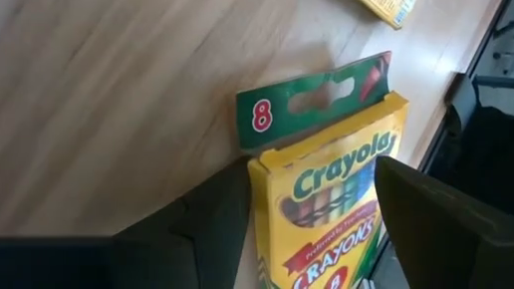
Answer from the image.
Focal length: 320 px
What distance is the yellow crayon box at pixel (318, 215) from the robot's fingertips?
1.6 centimeters
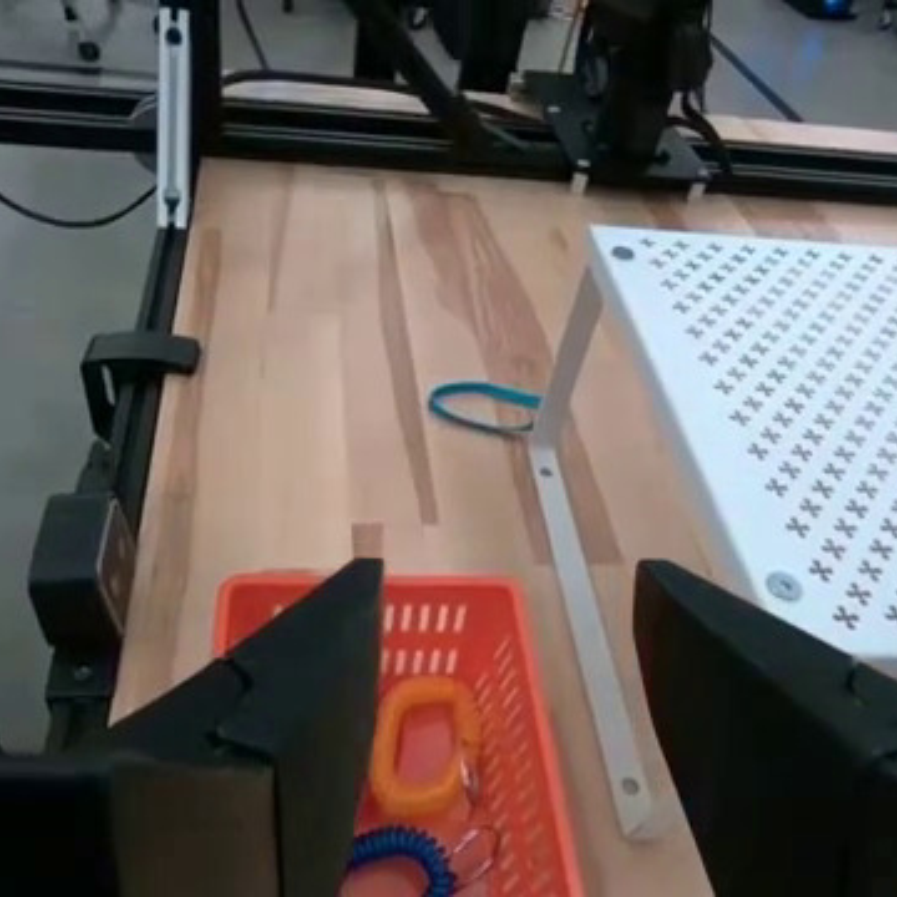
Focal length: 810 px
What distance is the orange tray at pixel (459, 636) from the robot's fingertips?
21.6 centimeters
